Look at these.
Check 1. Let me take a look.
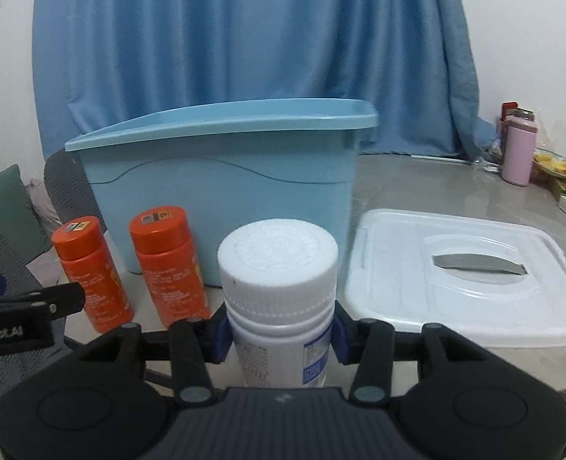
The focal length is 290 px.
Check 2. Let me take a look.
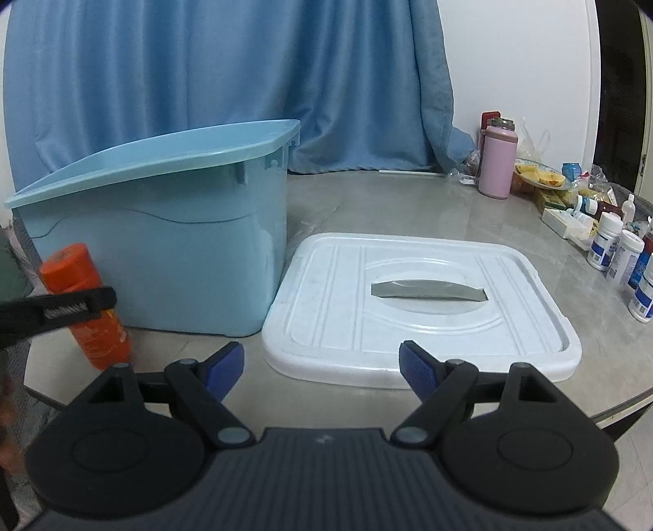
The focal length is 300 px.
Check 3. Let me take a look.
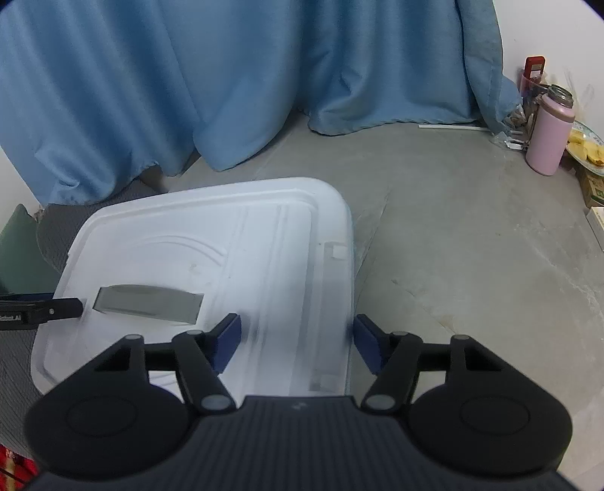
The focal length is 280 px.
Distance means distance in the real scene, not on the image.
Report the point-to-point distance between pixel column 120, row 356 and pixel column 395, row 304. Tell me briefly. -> Roughly 323 mm in a straight line.
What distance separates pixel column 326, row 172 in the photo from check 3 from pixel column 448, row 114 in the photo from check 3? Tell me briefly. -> I get 350 mm.
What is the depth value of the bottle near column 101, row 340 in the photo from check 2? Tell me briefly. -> Roughly 194 mm.
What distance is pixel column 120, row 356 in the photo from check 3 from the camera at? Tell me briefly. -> 73 mm, roughly.
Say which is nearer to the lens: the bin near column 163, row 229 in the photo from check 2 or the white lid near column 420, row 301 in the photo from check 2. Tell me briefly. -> The bin is closer.
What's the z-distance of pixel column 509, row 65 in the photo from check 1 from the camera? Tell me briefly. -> Estimated at 615 mm.
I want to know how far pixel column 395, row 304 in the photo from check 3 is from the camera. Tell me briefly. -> About 340 mm.
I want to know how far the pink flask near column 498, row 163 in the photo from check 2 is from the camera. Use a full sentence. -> The pink flask near column 498, row 163 in the photo from check 2 sits about 574 mm away.
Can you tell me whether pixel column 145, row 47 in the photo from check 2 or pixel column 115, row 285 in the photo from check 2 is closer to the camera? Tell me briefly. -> Closer: pixel column 115, row 285 in the photo from check 2
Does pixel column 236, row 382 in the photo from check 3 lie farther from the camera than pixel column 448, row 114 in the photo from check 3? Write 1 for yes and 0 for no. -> 0
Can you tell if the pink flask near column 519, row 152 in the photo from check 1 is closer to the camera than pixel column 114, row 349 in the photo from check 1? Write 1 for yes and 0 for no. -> 0
